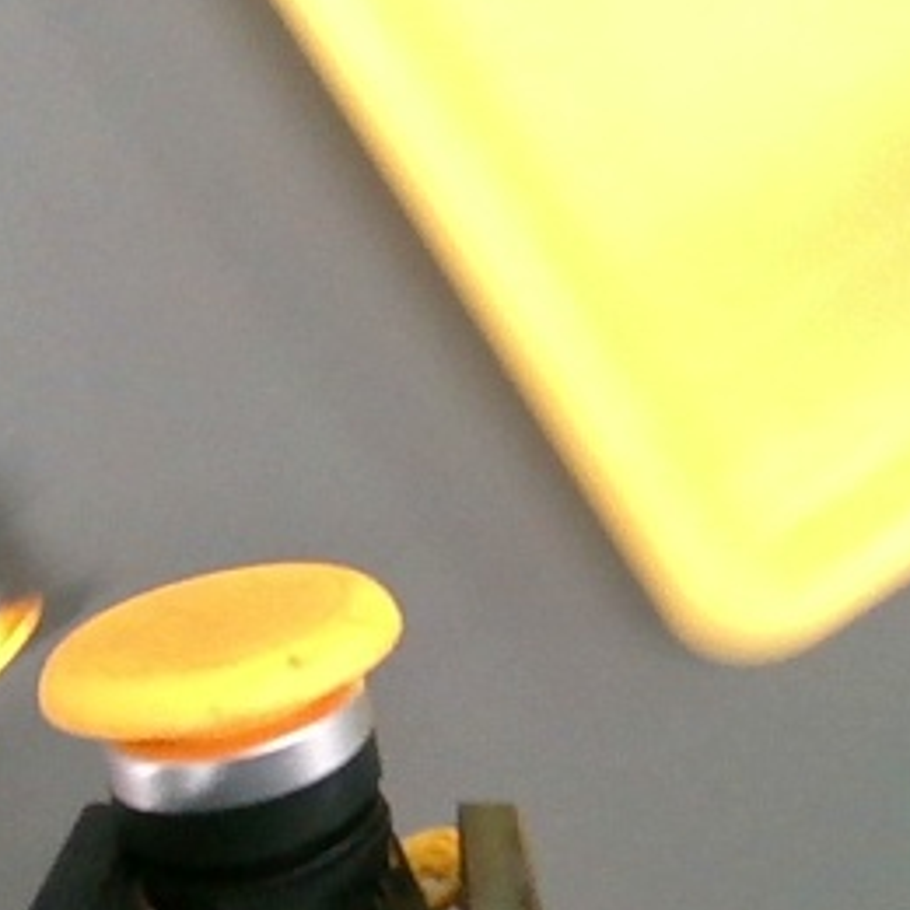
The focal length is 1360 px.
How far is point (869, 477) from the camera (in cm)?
43.4
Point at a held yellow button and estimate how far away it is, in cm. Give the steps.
Location: (225, 659)
Edges: (46, 716), (401, 610)
Apparent size = sqrt((401 - 46)^2 + (716 - 610)^2) = 370 px
Physical size ≈ 4.0 cm
Distance from the camera = focal length * physical size / apparent size = 1360 * 4.0 / 370 = 14.7 cm
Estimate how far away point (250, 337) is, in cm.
39.4
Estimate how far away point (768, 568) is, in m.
0.424
